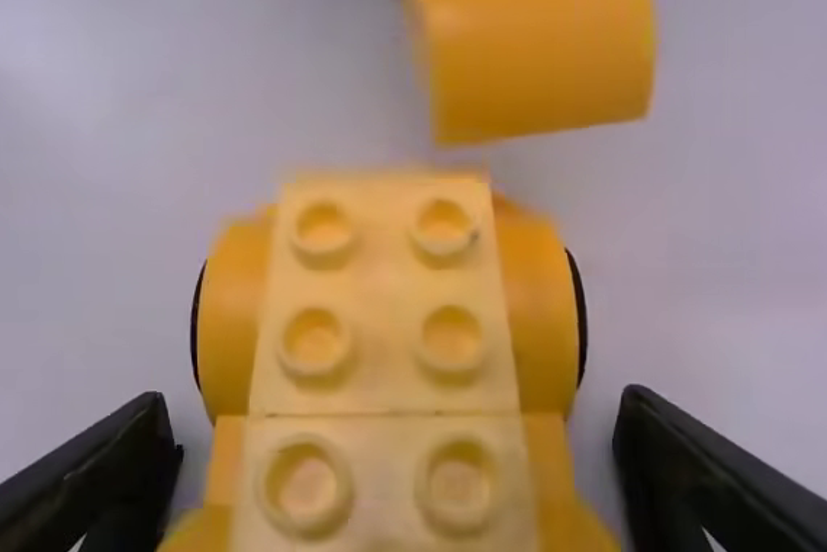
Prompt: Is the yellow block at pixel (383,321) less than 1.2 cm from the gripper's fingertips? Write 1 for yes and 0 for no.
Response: 0

